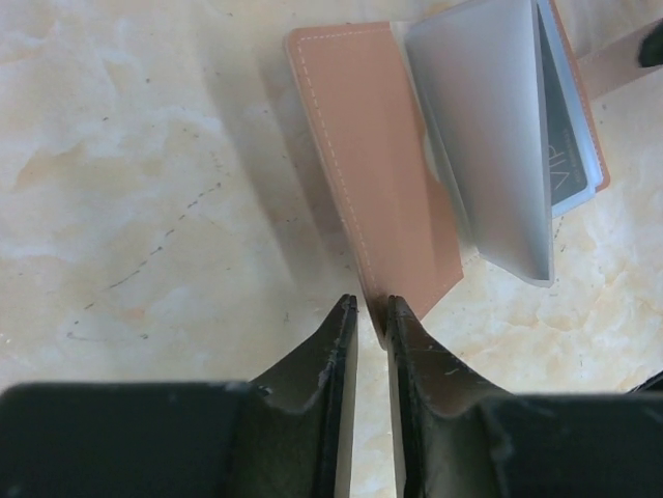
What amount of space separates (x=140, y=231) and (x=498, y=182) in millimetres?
122

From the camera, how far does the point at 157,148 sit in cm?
15.4

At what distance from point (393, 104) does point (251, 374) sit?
11.0cm

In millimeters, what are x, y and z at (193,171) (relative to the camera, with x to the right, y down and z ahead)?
(-47, -26, 157)

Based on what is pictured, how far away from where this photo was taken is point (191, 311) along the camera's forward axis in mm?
159

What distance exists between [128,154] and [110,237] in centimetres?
2.8

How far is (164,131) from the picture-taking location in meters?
0.154

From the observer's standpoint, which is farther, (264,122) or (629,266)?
(629,266)

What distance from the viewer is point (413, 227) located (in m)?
0.161

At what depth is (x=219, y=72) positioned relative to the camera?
159mm

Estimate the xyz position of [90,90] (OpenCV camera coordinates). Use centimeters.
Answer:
(-7.5, -5.0, 14.7)

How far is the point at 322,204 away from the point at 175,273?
0.058 m

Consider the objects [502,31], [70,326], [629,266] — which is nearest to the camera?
[502,31]

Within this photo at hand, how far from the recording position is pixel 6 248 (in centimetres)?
14.2

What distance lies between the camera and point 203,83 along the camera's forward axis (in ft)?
0.516

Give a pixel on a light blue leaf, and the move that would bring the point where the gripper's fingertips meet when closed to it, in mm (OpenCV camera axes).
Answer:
[485,135], offset (39, -58, 0)

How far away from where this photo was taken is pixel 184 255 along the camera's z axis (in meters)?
0.158

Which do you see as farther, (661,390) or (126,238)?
(661,390)
